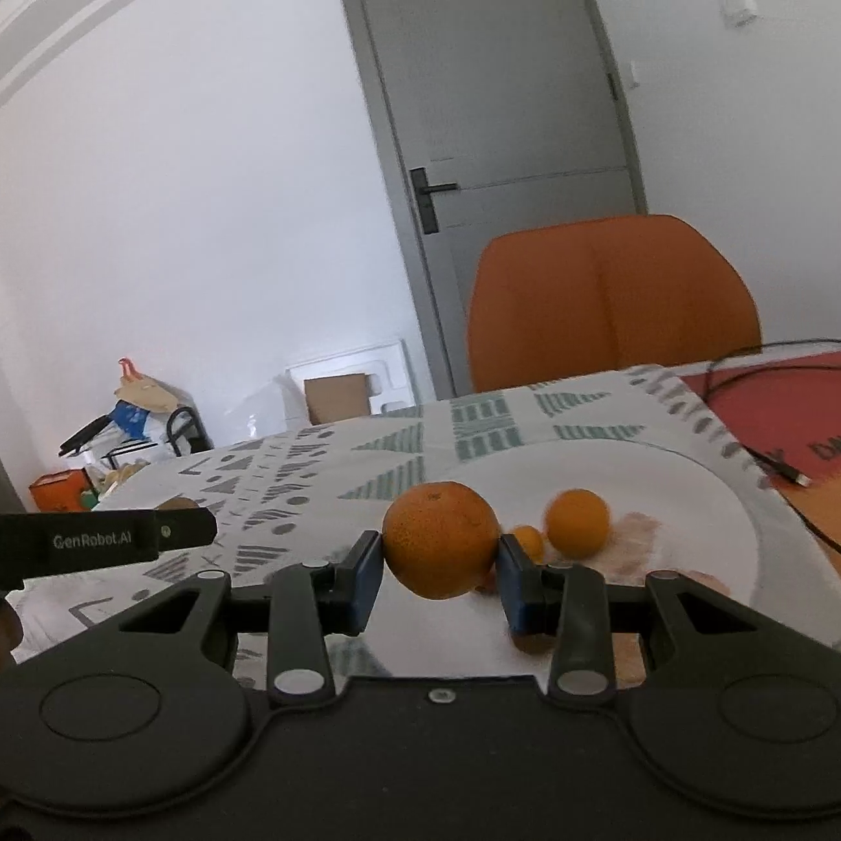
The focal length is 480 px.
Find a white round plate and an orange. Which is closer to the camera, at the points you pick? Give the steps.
White round plate: at (419, 638), depth ≈ 21.4 cm
Orange: at (440, 532), depth ≈ 12.2 cm
Compare the depths: 12.2 < 21.4
Closer to the camera: orange
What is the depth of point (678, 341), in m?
0.71
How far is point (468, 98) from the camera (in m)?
1.38
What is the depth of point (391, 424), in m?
0.51
